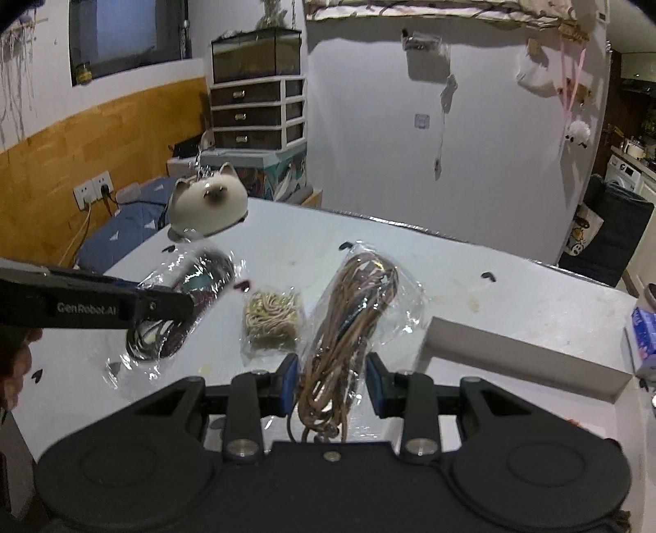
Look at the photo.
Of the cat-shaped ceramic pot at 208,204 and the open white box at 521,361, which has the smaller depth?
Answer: open white box
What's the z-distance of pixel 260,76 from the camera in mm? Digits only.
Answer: 885
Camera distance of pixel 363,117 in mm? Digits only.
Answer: 1046
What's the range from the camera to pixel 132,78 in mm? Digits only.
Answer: 813
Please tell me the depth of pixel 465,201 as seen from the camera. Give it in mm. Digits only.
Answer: 1072
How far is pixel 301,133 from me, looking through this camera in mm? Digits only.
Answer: 1148
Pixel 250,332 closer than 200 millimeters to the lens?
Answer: No.
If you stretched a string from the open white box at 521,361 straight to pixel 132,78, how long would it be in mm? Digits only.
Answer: 1479
